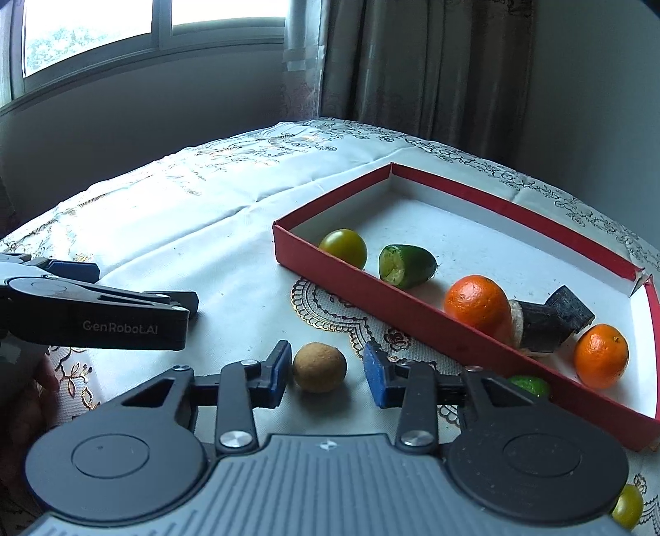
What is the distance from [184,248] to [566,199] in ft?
1.803

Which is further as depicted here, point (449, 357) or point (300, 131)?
point (300, 131)

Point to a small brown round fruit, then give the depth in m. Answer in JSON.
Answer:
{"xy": [320, 367], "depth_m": 0.142}

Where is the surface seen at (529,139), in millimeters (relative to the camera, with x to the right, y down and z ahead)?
(786, -528, 928)

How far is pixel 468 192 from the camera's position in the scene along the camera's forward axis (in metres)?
0.287

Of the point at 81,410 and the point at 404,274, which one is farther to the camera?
the point at 404,274

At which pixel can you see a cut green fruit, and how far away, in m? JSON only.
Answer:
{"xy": [406, 266], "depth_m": 0.194}

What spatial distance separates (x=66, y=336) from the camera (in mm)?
86

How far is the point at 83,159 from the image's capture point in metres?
0.655

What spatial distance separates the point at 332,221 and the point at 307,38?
650 millimetres

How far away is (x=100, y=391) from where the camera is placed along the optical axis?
12.7cm

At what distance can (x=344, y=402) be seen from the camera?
0.148 meters

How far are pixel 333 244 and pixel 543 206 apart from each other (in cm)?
34.1

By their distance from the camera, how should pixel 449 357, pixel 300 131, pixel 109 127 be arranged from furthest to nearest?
1. pixel 109 127
2. pixel 300 131
3. pixel 449 357

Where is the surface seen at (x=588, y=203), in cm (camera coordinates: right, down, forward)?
(91.3, -25.0, 76.8)

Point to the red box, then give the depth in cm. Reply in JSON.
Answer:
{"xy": [371, 289], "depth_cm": 17.7}

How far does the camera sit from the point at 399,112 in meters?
0.752

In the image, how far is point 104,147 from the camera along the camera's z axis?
0.670 meters

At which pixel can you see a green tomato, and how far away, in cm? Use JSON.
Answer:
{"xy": [345, 248], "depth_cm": 19.9}

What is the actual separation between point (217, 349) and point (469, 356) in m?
0.143

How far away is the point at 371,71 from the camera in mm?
627
